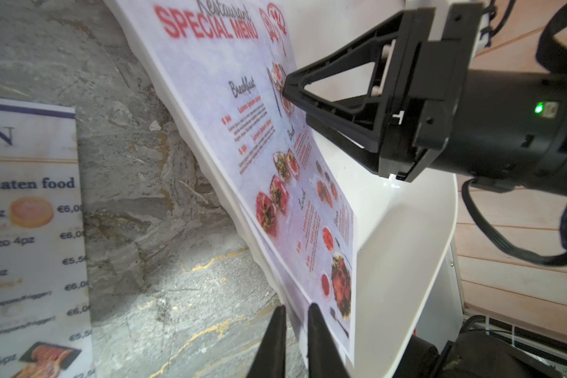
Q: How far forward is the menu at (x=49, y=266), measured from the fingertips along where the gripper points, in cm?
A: 1.4 cm.
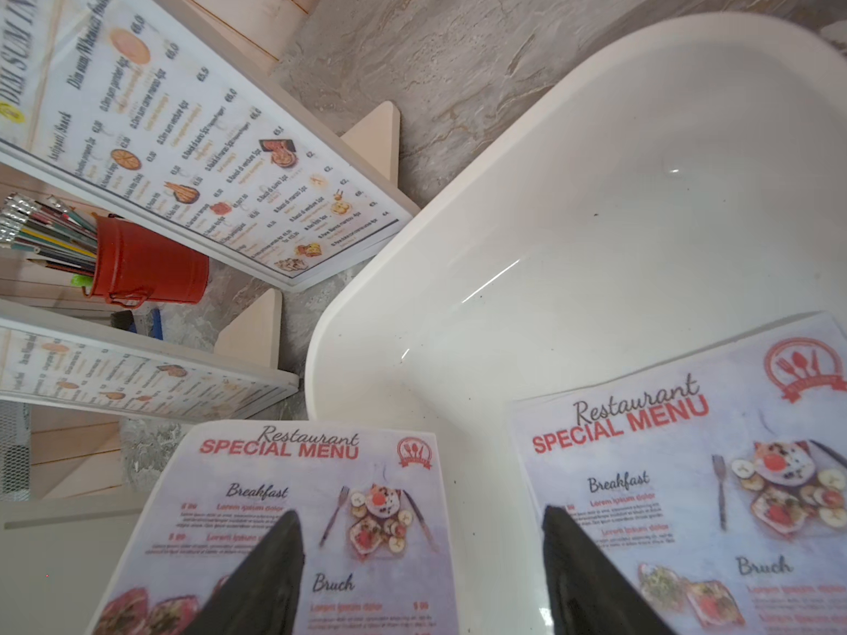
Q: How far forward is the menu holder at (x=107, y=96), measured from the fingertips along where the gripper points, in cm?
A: 14.8 cm.
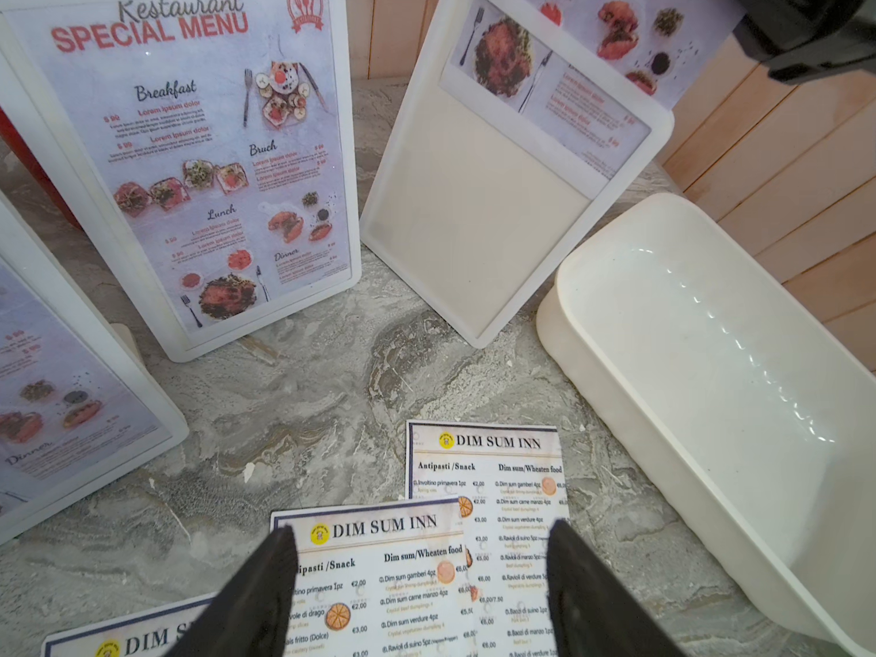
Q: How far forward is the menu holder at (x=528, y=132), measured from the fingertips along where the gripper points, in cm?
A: 21.7 cm.
